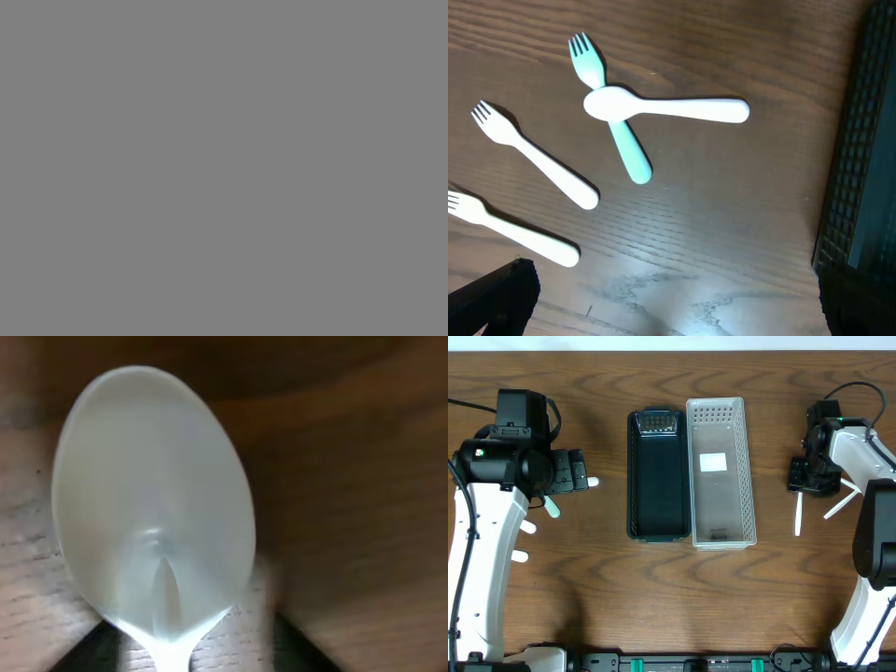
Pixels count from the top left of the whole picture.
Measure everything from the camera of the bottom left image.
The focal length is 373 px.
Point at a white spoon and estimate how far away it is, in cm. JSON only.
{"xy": [153, 519], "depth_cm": 7.7}
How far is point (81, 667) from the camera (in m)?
0.066
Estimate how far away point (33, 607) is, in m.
0.092
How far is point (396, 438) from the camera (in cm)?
7.4
